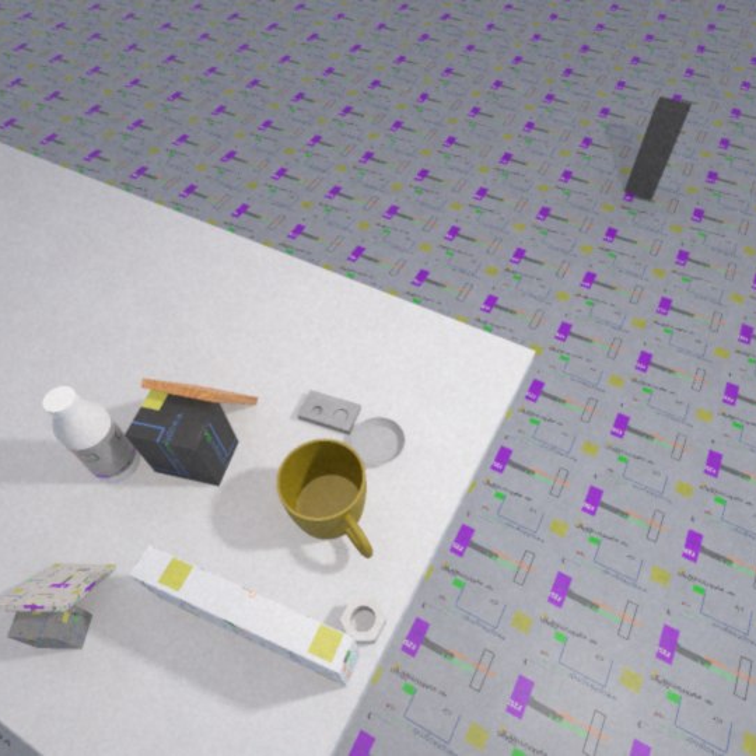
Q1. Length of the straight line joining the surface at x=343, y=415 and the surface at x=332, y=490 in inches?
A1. 3.8 in

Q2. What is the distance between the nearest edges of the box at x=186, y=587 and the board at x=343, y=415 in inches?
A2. 8.3 in

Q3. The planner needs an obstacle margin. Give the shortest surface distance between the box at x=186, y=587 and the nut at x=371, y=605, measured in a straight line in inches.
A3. 0.2 in

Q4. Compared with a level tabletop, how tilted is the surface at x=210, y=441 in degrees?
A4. 90°

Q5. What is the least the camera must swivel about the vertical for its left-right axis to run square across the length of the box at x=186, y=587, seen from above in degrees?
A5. 63°

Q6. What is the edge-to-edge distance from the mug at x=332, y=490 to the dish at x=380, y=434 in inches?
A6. 0.8 in

